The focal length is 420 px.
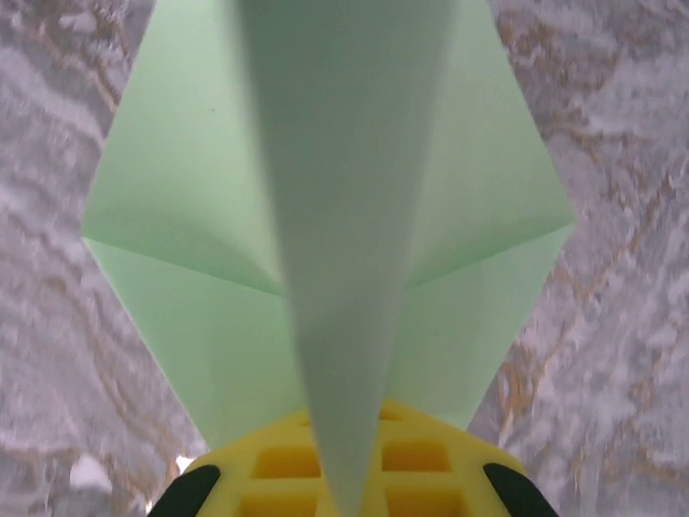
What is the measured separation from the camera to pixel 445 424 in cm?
7.5

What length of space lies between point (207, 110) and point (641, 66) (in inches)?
6.62

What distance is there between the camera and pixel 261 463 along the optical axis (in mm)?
70

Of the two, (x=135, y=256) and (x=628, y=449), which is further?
(x=628, y=449)

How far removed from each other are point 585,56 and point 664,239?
78mm

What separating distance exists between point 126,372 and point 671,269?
23.5 cm

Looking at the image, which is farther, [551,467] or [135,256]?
[551,467]

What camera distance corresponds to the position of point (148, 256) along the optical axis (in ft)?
0.269

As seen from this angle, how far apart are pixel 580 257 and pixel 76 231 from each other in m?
0.216

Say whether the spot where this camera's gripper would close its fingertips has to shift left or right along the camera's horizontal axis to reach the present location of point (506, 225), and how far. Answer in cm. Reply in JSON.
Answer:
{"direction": "right", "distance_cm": 3.2}

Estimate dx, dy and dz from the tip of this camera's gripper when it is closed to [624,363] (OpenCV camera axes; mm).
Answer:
(112, 7, 76)

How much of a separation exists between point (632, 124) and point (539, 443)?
5.26 inches

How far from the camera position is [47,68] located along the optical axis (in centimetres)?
18.2

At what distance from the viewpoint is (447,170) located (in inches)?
3.18

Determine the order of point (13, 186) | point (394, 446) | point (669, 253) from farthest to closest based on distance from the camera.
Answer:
point (13, 186), point (669, 253), point (394, 446)

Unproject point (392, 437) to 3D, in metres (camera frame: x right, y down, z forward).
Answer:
(0.008, 0.030, 0.071)

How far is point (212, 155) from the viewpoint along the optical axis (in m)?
0.074

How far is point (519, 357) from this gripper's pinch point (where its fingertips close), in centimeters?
10.6

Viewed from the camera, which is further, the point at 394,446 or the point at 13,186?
the point at 13,186

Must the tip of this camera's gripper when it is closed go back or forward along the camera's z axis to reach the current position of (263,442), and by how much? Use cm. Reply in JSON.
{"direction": "back", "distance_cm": 2.2}

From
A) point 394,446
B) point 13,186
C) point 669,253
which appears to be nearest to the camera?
point 394,446

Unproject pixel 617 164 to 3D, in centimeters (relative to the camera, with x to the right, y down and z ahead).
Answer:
(10.6, -3.7, 16.3)

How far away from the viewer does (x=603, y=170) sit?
0.536 feet

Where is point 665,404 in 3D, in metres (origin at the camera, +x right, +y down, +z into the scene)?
(0.130, 0.059, 0.169)

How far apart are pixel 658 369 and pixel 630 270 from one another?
0.138 ft

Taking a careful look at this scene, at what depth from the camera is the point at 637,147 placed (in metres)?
0.161

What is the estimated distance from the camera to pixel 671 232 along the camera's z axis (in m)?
0.163
